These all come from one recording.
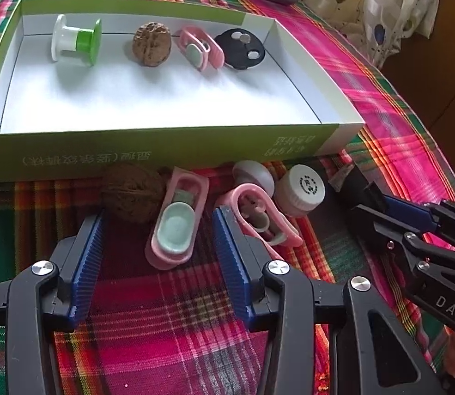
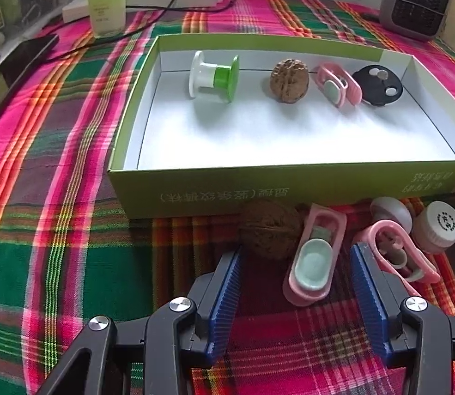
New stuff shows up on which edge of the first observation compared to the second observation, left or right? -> right
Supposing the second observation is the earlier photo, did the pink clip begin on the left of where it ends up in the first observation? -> no
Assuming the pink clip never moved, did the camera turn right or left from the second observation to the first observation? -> right
